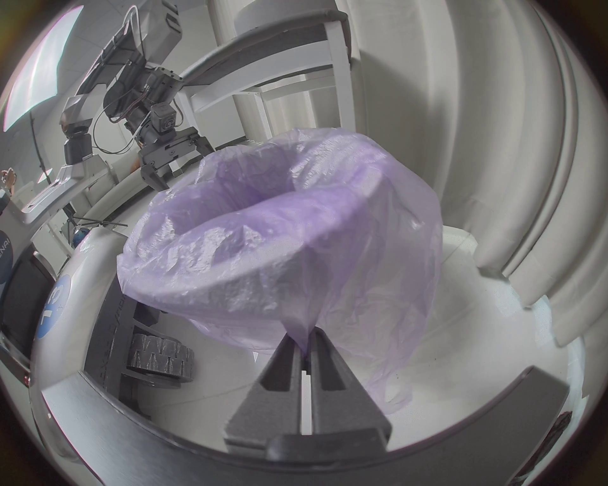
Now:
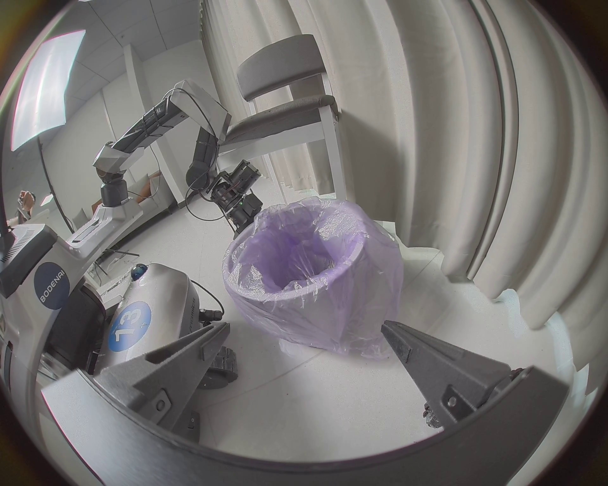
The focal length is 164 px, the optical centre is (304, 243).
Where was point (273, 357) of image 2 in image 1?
[242, 358]
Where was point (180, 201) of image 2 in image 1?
[176, 171]
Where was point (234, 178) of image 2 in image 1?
moved
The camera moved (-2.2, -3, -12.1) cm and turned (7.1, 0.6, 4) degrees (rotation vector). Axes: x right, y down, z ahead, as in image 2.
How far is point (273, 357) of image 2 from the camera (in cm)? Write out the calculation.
Match in image 1: (242, 358)
Lens distortion: too large to triangulate
Estimated depth ≈ 32.6 cm
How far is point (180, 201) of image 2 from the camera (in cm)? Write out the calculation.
Match in image 1: (176, 171)
Lens distortion: too large to triangulate
Estimated depth ≈ 191.8 cm
